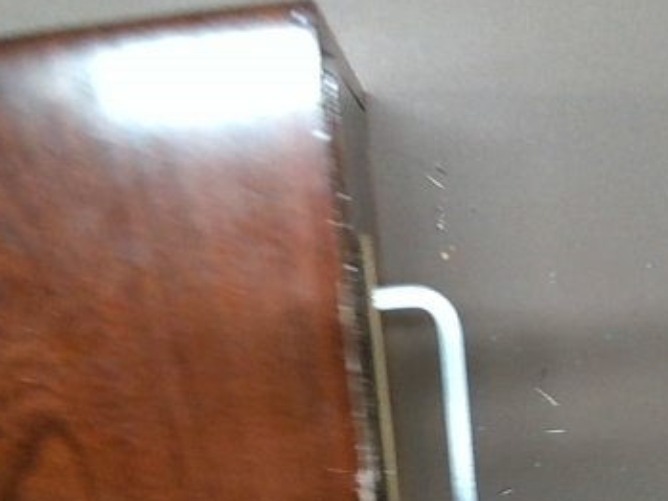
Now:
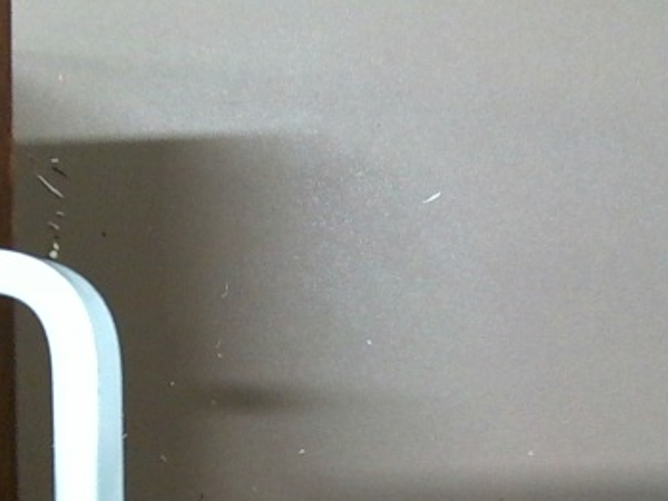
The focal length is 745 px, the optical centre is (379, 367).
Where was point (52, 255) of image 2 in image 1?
[440, 227]
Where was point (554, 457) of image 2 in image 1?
out of view
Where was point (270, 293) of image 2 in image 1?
[585, 239]
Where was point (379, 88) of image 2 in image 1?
[653, 100]
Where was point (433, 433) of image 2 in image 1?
out of view
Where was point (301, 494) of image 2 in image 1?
[607, 362]
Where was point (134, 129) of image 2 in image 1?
[491, 139]
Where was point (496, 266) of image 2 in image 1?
out of view
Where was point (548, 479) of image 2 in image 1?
out of view
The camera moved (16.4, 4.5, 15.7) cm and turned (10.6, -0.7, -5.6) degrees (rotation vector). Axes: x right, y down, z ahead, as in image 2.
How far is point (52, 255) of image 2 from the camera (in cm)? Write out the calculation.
In image 1: (440, 227)
Lens distortion: small
Corrected for the turn = (440, 227) rotated by (-10.6, 0.7, 5.6) degrees = (455, 373)
Disparity in x = 455 − 52 = 403 px
Pixels from centre = 455 − 379 = 76 px
Depth = (focal length × move right − pixels from centre × move ahead) ÷ disparity = (745 × 16.4 − 76 × 15.7) ÷ 403 = (12218 − 1193.2) ÷ 403 = 11024.8 ÷ 403 = 27.4 cm
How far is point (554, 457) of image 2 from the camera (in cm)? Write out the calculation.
In image 1: out of view, so can't triangulate
Estimated depth ≈ 26.5 cm
